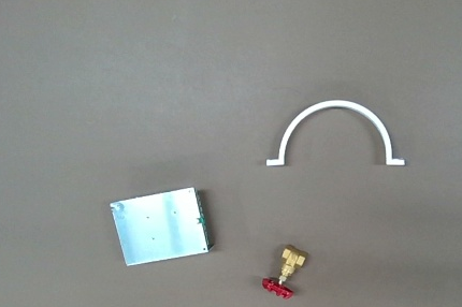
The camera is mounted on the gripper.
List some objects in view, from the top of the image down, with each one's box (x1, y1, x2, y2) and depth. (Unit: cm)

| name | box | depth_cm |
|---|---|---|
| white plastic arch | [266, 100, 405, 166] | 59.2 |
| silver metal box | [111, 188, 212, 265] | 61.6 |
| brass valve | [278, 245, 308, 284] | 62.9 |

